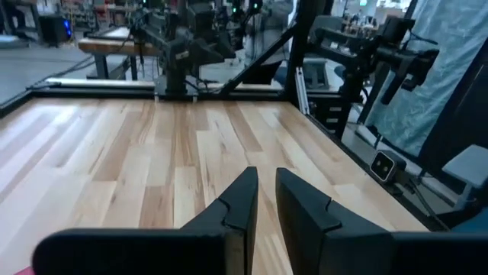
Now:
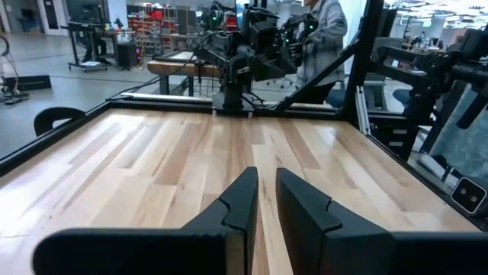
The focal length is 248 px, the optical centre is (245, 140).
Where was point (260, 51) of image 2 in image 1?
[198, 35]
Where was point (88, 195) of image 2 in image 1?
[12, 202]
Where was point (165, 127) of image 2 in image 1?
[102, 117]
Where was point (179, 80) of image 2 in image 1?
[120, 59]
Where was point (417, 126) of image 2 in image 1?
[350, 103]
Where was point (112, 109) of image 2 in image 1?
[37, 98]
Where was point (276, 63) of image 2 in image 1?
[215, 48]
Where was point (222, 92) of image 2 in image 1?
[164, 76]
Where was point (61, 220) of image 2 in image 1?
out of view
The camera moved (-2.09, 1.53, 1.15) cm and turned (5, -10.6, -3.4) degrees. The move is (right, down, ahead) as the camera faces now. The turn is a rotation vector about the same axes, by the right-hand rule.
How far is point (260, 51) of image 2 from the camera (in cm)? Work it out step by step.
Same point in image 1: (198, 35)
Lens distortion: small
Corrected for the turn = (198, 35) rotated by (-5, 10.6, 3.4) degrees = (251, 60)
Parallax in x = 251 - 260 = -9 px, too small to triangulate
Estimated depth ≈ 57.8 cm
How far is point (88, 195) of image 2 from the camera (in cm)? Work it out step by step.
Same point in image 1: (12, 202)
Lens distortion: small
Corrected for the turn = (12, 202) rotated by (-5, 10.6, 3.4) degrees = (79, 204)
Parallax in x = 79 - 88 = -9 px, too small to triangulate
Estimated depth ≈ 36.3 cm
